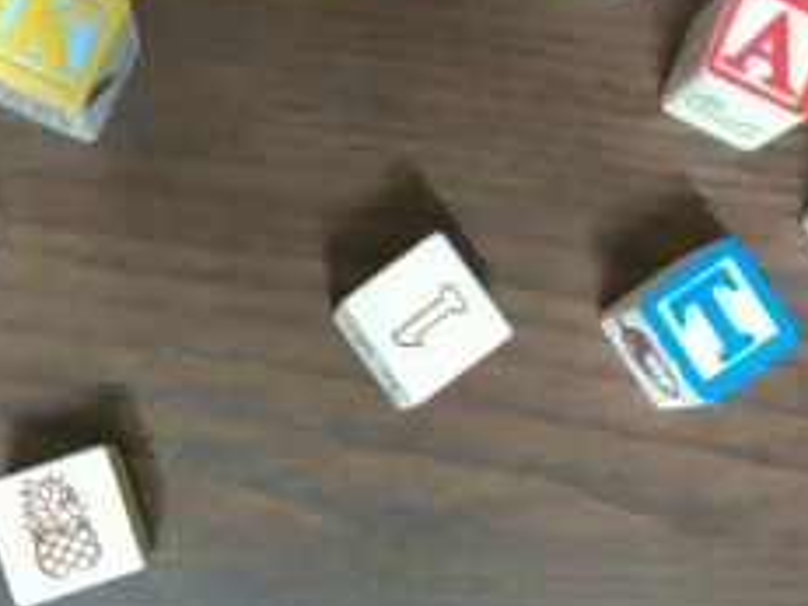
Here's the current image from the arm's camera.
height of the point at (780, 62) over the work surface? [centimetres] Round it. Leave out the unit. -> 3
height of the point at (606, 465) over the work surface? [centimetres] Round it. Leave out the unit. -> 0
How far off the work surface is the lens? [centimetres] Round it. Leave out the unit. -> 29
